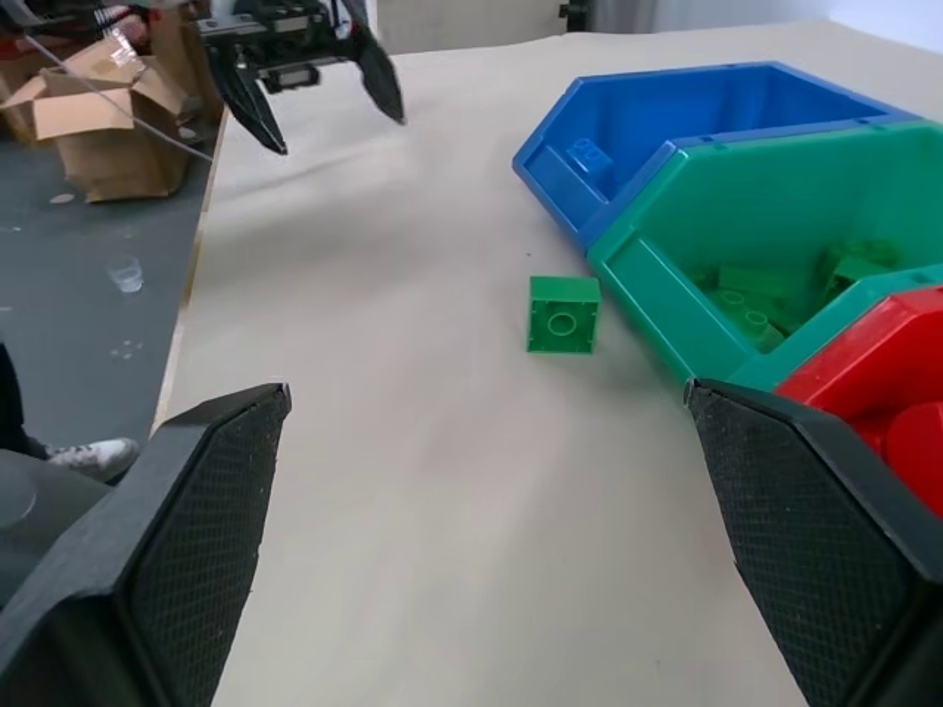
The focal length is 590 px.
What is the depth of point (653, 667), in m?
0.175
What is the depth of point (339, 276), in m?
0.349
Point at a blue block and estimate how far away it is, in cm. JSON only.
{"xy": [613, 128], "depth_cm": 37.8}
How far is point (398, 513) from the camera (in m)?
0.222
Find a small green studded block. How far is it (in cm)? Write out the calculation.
Pixel: (565, 302)
Opposite edges: (562, 352), (566, 277)
Span in the image = √((566 - 562)² + (352 - 277)²) = 75 px
Real span ≈ 3.7 cm
Depth = focal length × real span / span in the image = 590 × 3.7 / 75 = 29.1 cm
